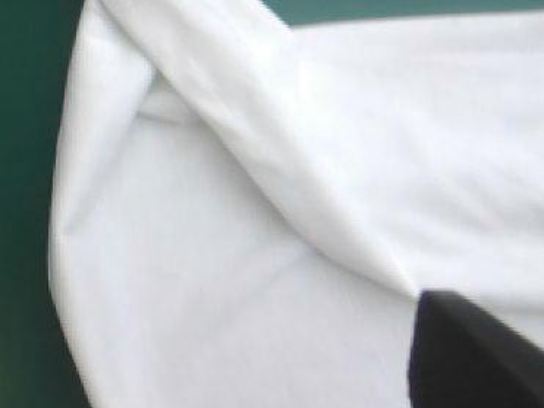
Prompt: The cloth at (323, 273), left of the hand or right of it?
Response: Right, judging by the image.

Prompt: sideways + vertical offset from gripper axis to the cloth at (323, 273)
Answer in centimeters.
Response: Move 6.7 cm to the right and 9.0 cm down.

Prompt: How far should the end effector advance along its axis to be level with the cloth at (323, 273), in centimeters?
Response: 17.4 cm ahead.

